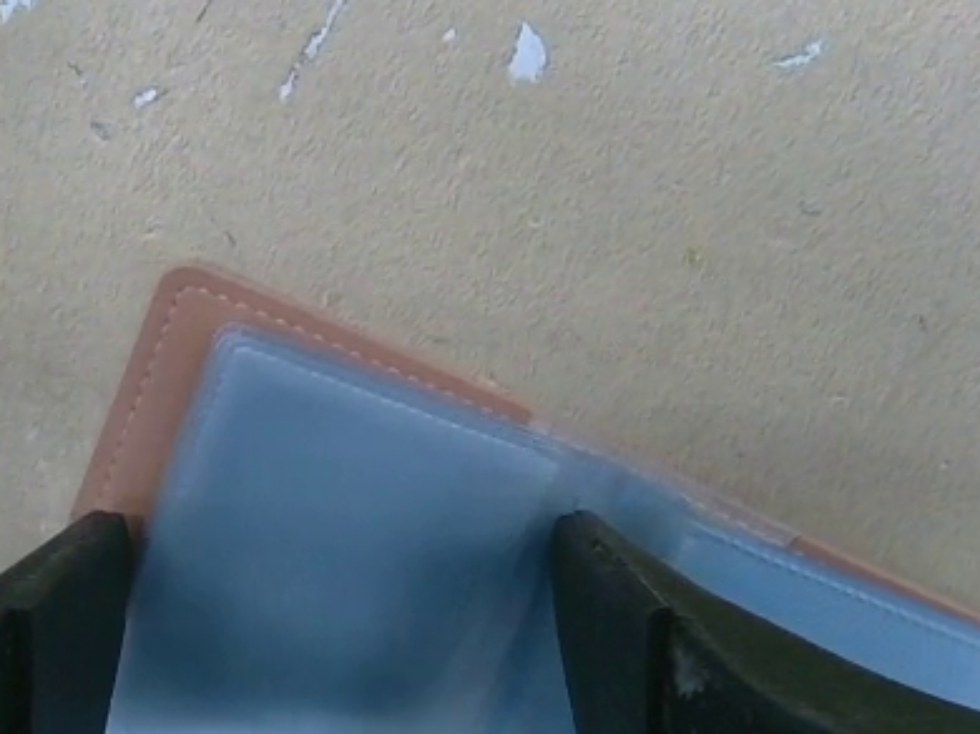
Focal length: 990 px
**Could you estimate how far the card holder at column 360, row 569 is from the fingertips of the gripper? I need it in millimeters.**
6

